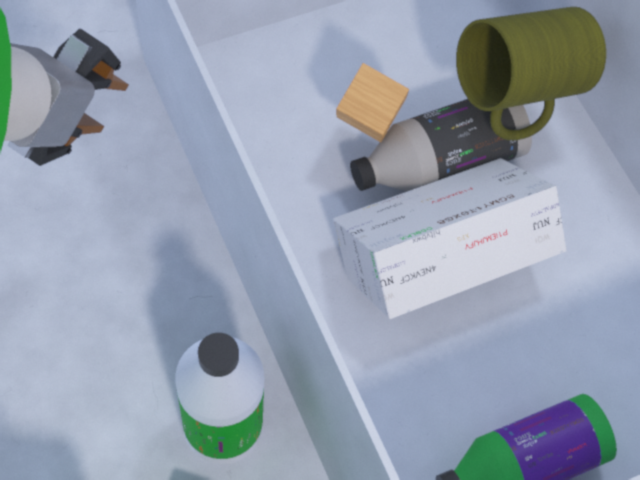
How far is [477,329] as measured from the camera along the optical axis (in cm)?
101.5

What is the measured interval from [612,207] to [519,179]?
144 millimetres

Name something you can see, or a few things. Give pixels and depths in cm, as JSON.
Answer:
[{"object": "bottle", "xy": [439, 147], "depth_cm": 102.5}, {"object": "box", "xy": [450, 236], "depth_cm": 93.7}]

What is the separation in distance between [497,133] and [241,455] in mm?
370

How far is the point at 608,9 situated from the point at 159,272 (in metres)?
0.481

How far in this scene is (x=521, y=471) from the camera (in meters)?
0.897

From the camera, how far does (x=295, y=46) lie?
1150 mm

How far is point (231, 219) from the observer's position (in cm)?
96.4

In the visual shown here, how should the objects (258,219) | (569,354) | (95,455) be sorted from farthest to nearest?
1. (569,354)
2. (95,455)
3. (258,219)

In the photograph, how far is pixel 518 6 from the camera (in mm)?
1191

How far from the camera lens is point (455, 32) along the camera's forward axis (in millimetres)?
1170

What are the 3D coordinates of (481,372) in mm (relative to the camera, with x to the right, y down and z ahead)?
(144, 119, 996)

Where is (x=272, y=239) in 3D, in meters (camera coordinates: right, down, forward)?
(-0.035, 0.000, 0.824)

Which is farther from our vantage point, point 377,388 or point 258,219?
point 377,388

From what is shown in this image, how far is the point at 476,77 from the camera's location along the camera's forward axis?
1.026m

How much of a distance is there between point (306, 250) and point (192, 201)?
0.120m

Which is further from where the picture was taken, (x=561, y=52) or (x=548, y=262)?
(x=548, y=262)

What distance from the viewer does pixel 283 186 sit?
1.073 m
